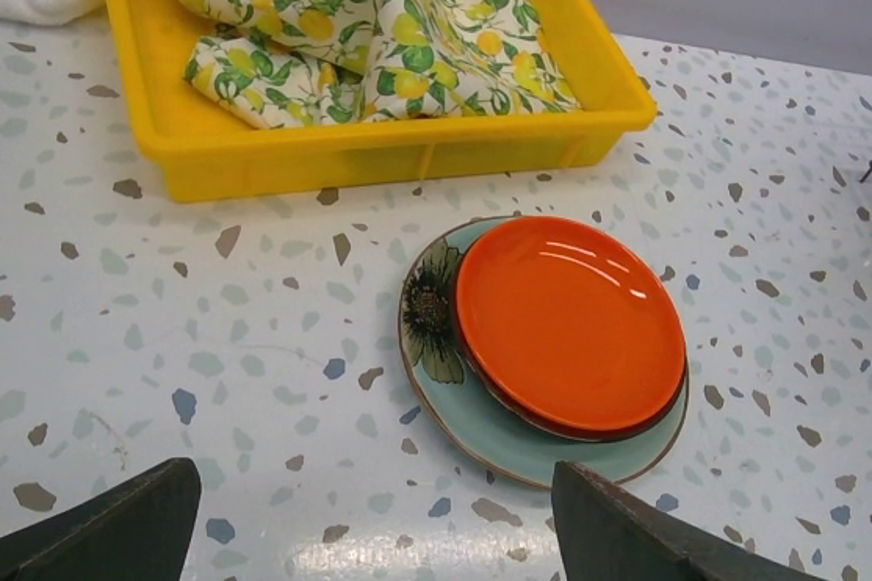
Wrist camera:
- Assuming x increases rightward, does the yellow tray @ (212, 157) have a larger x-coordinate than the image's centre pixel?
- no
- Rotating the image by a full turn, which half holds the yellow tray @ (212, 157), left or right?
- left
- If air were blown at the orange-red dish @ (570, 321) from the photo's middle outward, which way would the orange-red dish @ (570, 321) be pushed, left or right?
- right
